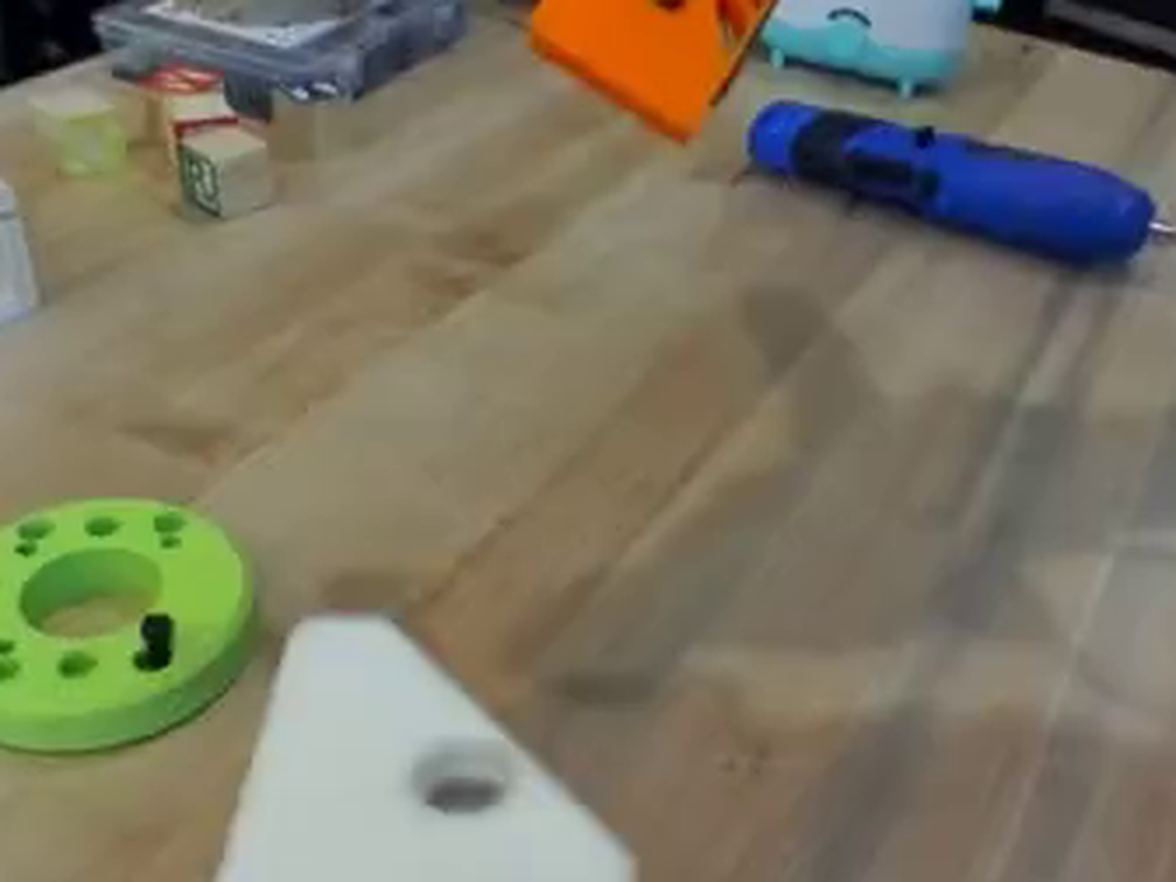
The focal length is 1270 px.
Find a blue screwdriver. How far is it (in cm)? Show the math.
Pixel: (1044, 204)
Endpoints: (961, 230), (983, 141)
Size in pixels = √((983 - 961)² + (230 - 141)²) = 92 px
Real size ≈ 4.4 cm
Depth = focal length × real size / size in pixels = 1270 × 4.4 / 92 = 60.7 cm
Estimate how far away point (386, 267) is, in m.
0.566
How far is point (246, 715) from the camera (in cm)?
36.0
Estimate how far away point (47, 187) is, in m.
0.594
